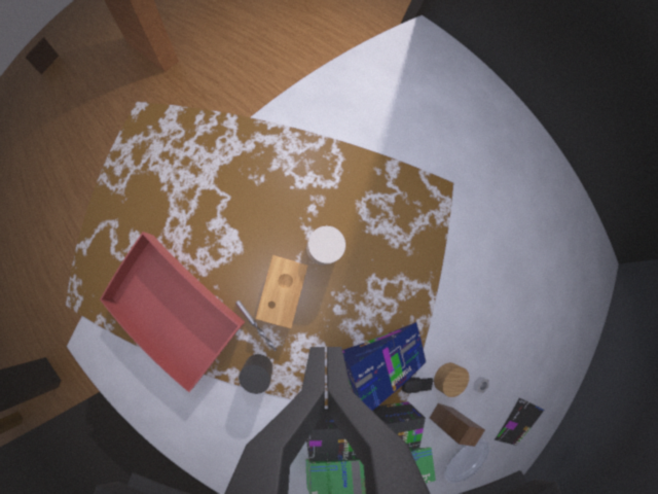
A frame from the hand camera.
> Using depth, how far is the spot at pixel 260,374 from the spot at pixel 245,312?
Approximately 2.5 inches.
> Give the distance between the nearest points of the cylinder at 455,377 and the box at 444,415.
Approximately 0.6 inches.
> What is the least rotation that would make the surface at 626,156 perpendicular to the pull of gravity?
Approximately 90°.
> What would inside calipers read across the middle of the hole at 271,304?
Approximately 0.3 inches.
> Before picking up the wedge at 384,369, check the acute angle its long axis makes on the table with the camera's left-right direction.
Approximately 17°.
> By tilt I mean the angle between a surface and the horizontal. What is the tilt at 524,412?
Approximately 11°.
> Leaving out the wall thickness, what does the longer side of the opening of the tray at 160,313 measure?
Approximately 5.3 inches.
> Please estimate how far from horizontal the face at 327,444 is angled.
Approximately 0°.
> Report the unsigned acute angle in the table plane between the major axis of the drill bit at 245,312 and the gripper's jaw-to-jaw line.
Approximately 52°.
